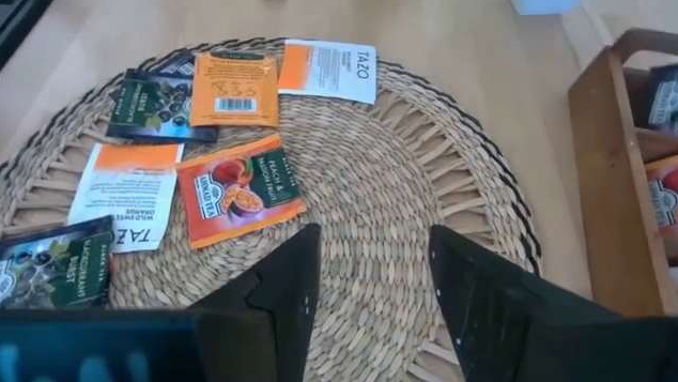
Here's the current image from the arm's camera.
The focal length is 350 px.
Compute the depth of pixel (181, 225) in camera coordinates. Report lengths in millimetres. No need to be exact. Say it as you would aloud. Two hundred twenty-seven millimetres.
Quick sanity check: pixel (243, 164) more than 120 millimetres out from the camera? Return a boolean. True
Is distance camera to pixel (287, 157) smaller than 100 millimetres? Return a boolean. False
What's the camera's distance to pixel (491, 354)? Report lengths in millimetres. No need to be exact. Say it as you would aloud. Seventy-three millimetres.
Tell me: pixel (505, 182) or pixel (276, 348), which is nearer the camera? Pixel (276, 348).
